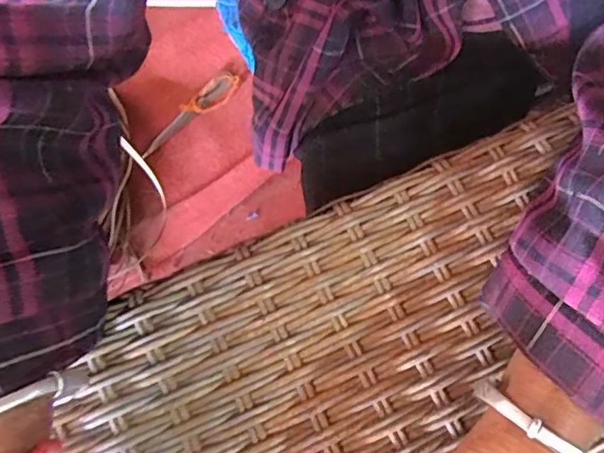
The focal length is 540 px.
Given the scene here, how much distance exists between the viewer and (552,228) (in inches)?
9.06

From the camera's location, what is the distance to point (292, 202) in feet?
2.565

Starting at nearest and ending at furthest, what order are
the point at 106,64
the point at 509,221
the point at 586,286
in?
1. the point at 586,286
2. the point at 106,64
3. the point at 509,221

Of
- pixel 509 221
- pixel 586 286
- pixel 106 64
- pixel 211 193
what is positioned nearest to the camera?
pixel 586 286

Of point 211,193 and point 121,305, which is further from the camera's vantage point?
point 211,193

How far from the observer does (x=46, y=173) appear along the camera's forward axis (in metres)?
0.257

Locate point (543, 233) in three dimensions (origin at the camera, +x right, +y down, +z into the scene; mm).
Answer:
(108, 3, 232)

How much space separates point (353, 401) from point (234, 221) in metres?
0.518

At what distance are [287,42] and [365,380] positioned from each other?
0.224 meters

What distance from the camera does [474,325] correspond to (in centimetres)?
27.9

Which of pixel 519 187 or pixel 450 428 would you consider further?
pixel 519 187

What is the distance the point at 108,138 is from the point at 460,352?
0.214 metres

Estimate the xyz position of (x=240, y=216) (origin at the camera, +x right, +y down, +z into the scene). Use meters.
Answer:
(-0.082, -0.015, 0.770)

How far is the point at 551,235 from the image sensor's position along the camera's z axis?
226 mm

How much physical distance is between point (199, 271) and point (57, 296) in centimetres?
7.7

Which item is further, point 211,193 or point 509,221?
point 211,193

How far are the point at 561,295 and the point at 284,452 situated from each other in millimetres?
153

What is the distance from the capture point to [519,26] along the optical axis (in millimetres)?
324

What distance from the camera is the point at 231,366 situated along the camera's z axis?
28.5 cm

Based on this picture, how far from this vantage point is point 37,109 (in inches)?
9.38

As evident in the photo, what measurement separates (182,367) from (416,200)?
0.499ft

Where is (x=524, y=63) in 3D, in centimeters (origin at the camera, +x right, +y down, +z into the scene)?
(16.2, -11.9, 37.8)

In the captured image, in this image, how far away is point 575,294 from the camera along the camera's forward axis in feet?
0.675
